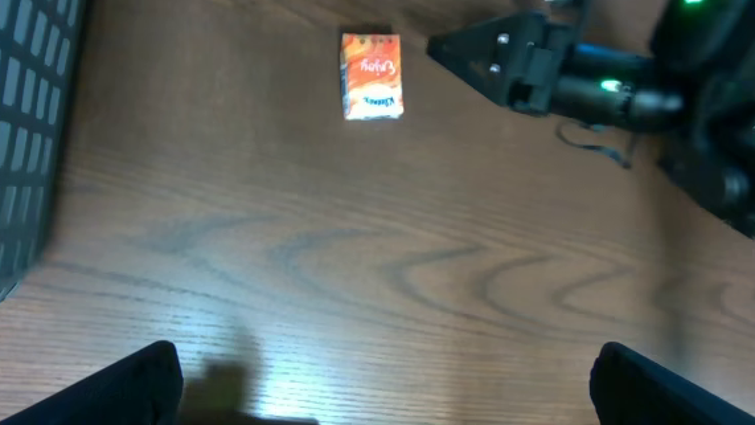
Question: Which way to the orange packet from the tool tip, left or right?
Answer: left

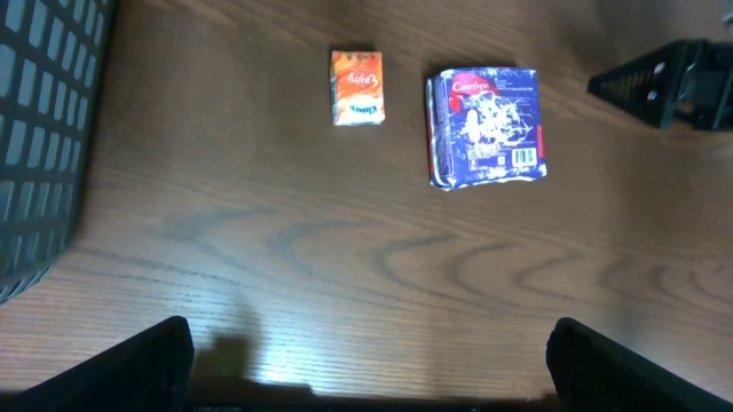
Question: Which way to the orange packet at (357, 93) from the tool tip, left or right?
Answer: left

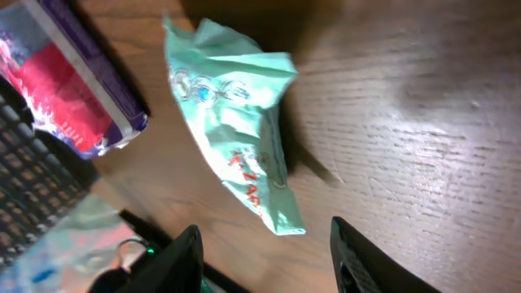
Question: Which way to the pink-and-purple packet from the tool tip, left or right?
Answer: left

